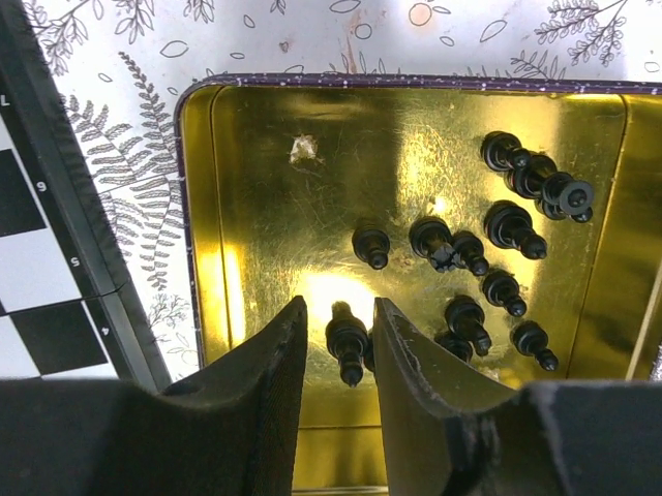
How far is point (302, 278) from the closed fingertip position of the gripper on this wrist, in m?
0.057

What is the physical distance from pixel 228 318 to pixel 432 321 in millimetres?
96

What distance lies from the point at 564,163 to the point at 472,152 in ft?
0.133

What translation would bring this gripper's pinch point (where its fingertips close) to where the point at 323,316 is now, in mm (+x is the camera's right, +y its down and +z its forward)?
(-7, 12, 61)

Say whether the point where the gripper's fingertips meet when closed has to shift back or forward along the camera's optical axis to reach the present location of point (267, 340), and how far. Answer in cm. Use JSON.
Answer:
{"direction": "back", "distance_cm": 4.6}

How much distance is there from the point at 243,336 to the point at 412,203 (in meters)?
0.100

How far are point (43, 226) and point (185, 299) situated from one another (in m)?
0.064

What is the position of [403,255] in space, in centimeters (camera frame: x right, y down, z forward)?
(3.3, 0.4, 20.0)

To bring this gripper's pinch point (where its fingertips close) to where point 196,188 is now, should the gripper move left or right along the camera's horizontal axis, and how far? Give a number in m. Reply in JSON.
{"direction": "left", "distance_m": 0.048}

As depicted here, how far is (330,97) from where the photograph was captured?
0.175 meters

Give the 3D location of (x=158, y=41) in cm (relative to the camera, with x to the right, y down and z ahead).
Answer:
(-6.5, -7.8, 17.1)

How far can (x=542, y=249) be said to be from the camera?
16.3cm

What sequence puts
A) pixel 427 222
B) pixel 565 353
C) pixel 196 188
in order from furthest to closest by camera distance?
1. pixel 565 353
2. pixel 427 222
3. pixel 196 188

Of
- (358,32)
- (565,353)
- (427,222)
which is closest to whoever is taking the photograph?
(358,32)

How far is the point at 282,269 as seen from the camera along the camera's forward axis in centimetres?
20.1

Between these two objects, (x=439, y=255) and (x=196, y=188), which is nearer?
(x=196, y=188)

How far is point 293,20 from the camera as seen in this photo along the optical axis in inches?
6.69

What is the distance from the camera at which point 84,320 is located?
193 mm

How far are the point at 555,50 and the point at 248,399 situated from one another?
0.180 metres

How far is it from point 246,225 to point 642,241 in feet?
0.527

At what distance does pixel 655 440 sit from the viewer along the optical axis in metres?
0.030

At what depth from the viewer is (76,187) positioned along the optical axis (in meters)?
0.179

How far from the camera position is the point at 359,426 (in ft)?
0.766

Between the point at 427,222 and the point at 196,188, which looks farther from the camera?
the point at 427,222

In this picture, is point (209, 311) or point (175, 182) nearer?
point (209, 311)

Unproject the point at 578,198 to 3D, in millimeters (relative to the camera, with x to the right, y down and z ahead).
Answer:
(85, -17, 151)

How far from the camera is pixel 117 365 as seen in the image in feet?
0.661
